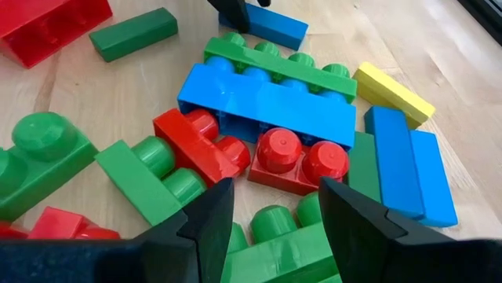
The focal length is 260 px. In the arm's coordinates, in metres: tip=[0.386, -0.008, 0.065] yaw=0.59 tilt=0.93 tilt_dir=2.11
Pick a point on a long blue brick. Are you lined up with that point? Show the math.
Long blue brick: pixel (267, 107)
Where the gripper would land, going straight down: (265, 219)
Gap right in the image ≈ 0.001 m
Gap up in the image ≈ 0.077 m
Image right, in the arm's axes = (cos(yaw), sin(yaw)) = (cos(0.59), sin(0.59)) = (0.831, 0.556)
Image up, in the arm's axes = (-sin(yaw), cos(yaw)) = (-0.556, 0.831)
Move = gap right · image right + gap up · image up = 0.001 · (0.831, 0.556) + 0.077 · (-0.556, 0.831) = (-0.042, 0.065) m
Target = tip + move = (0.386, -0.008) + (-0.042, 0.065) = (0.344, 0.057) m
Distance to move = √((-0.042)² + 0.065²) = 0.077 m
Lined up (within 0.02 m)? 0.077 ≥ 0.02, so no
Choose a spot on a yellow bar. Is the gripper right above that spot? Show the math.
Yellow bar: pixel (392, 93)
Where the gripper would land, going straight down: (265, 219)
Gap right in the image ≈ 0.112 m
Gap up in the image ≈ 0.112 m
Image right, in the arm's axes = (cos(yaw), sin(yaw)) = (cos(0.59), sin(0.59)) = (0.831, 0.556)
Image up, in the arm's axes = (-sin(yaw), cos(yaw)) = (-0.556, 0.831)
Move = gap right · image right + gap up · image up = 0.112 · (0.831, 0.556) + 0.112 · (-0.556, 0.831) = (0.031, 0.155) m
Target = tip + move = (0.386, -0.008) + (0.031, 0.155) = (0.417, 0.147) m
Distance to move = √(0.031² + 0.155²) = 0.158 m
Lined up (within 0.02 m)? 0.158 ≥ 0.02, so no
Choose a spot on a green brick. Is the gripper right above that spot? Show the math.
Green brick: pixel (275, 236)
Where the gripper would land, going straight down: (265, 219)
Gap right in the image ≈ 0.005 m
Gap up in the image ≈ -0.008 m
Image right, in the arm's axes = (cos(yaw), sin(yaw)) = (cos(0.59), sin(0.59)) = (0.831, 0.556)
Image up, in the arm's axes = (-sin(yaw), cos(yaw)) = (-0.556, 0.831)
Move = gap right · image right + gap up · image up = 0.005 · (0.831, 0.556) + (-0.008) · (-0.556, 0.831) = (0.009, -0.004) m
Target = tip + move = (0.386, -0.008) + (0.009, -0.004) = (0.395, -0.012) m
Distance to move = √(0.009² + (-0.004)²) = 0.010 m
Lined up (within 0.02 m)? 0.010 < 0.02, so yes
